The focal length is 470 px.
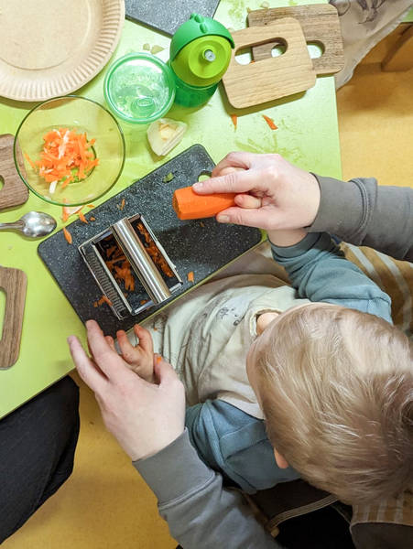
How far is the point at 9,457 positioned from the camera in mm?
842

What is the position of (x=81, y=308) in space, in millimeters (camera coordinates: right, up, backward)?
(-198, -54, -742)

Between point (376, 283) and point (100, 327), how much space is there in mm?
516

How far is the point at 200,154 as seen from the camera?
0.77 meters

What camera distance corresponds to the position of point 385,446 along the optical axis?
0.53m

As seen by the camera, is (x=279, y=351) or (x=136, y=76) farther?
(x=136, y=76)

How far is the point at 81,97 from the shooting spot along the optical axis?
2.39 feet

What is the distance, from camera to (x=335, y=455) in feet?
1.75

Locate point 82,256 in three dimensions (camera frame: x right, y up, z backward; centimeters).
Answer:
(-20, 3, -74)

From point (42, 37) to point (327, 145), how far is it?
0.49m

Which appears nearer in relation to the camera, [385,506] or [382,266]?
[385,506]

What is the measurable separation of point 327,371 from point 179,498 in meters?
0.31

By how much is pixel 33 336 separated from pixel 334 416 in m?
0.45

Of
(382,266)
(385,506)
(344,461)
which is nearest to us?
(344,461)

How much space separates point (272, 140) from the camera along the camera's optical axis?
78cm

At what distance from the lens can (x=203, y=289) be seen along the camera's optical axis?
3.02ft

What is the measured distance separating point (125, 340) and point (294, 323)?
0.87ft

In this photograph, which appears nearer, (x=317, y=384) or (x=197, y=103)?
(x=317, y=384)

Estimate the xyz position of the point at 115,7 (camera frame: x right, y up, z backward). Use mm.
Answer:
(-142, 417, -733)

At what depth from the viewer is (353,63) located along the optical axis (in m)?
1.18

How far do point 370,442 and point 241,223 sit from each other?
14.2 inches

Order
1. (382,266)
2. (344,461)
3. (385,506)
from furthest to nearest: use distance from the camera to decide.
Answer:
(382,266) > (385,506) > (344,461)

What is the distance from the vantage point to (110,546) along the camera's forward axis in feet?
3.99
